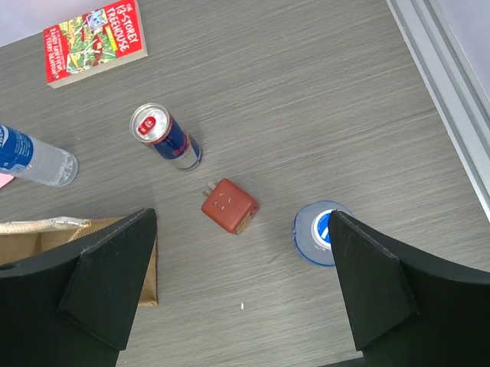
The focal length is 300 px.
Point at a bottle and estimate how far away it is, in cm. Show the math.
Location: (27, 158)
Opposite edges: (27, 178), (41, 141)
Size in pixels = √((41 − 27)² + (178 − 141)²) = 40 px
True size ≈ 6.0 cm
Distance from the camera = focal length × true size / size in pixels = 300 × 6.0 / 40 = 45.0 cm
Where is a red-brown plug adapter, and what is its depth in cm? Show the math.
Location: (228, 206)
Opposite edges: (215, 221), (240, 189)
Size in pixels = √((240 − 215)² + (221 − 189)²) = 41 px
True size ≈ 5.4 cm
Distance from the camera = focal length × true size / size in pixels = 300 × 5.4 / 41 = 39.5 cm
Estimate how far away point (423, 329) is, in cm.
7.0
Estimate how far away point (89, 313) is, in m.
0.089
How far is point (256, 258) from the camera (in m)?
0.434
